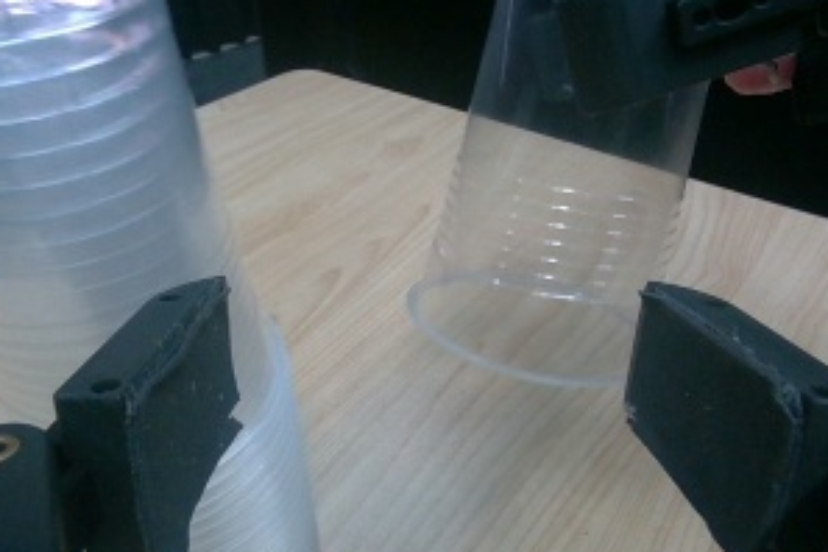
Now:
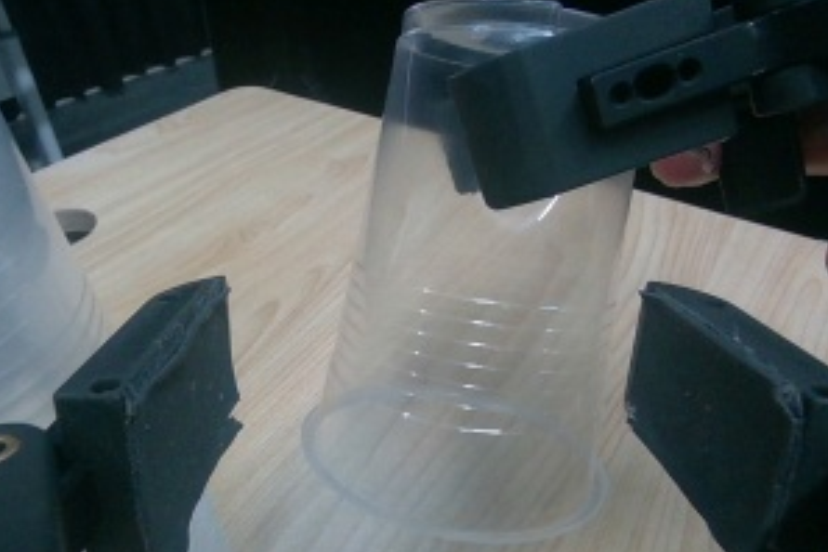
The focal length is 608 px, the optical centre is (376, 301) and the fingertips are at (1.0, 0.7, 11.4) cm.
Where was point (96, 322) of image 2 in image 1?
[233, 251]
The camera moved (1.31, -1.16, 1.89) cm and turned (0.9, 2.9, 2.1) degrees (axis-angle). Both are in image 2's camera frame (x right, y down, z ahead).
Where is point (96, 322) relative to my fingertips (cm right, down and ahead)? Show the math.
Same point in image 1: (233, 251)
Lens distortion: small
With the camera's turn undone = (233, 251) rotated by (-0.9, -2.9, -2.1) degrees = (199, 266)
Shift in x = 199 - 96 = 103 px
Pixels from centre = 199 - 376 = -177 px
Depth = (focal length * move right - pixels from centre * move ahead) / shift = (608 * 1.31 - (-177) * 1.89) / 103 = (796.48 - (-334.53)) / 103 = 1131.01 / 103 = 11.0 cm
Right of the camera = (x - centre x) * depth / focal length = (96 - 376) * 11.0 / 608 = -5.1 cm
Down from the camera = (y - centre y) * depth / focal length = (322 - 301) * 11.0 / 608 = 0.4 cm
Offset = (right, down, depth) - fingertips = (-5.1, 0.4, 11.0) - (1.0, 0.7, 11.4) = (-6.1, -0.3, -0.4) cm
If I closed now, would that point be between the fingertips? no
